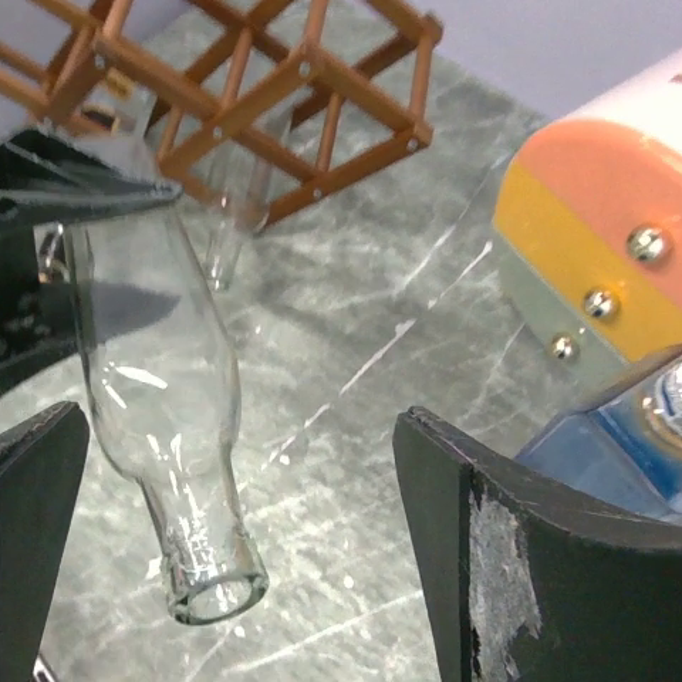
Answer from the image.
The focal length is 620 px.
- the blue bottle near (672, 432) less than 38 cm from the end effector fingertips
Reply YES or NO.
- YES
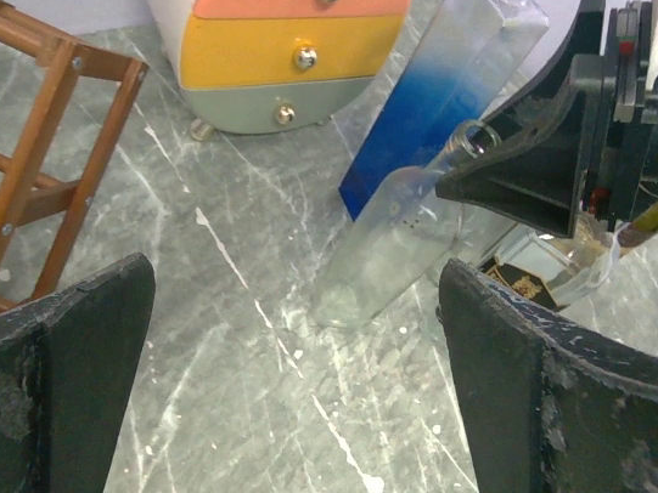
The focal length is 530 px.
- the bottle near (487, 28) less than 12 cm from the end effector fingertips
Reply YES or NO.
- NO
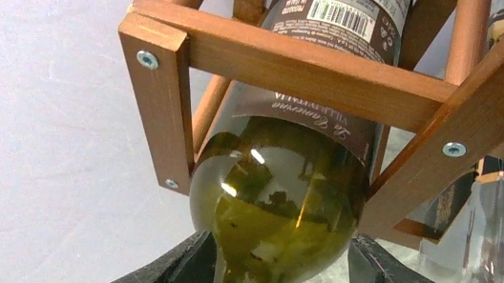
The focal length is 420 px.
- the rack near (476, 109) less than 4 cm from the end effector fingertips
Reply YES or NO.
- NO
